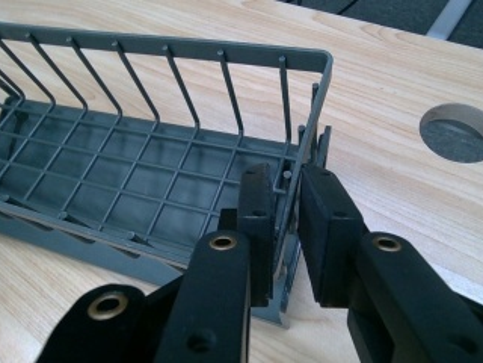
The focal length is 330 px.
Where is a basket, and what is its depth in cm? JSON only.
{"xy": [107, 127], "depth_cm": 22.6}
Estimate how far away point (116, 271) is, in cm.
19.7
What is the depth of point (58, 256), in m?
0.215
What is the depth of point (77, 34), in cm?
16.5
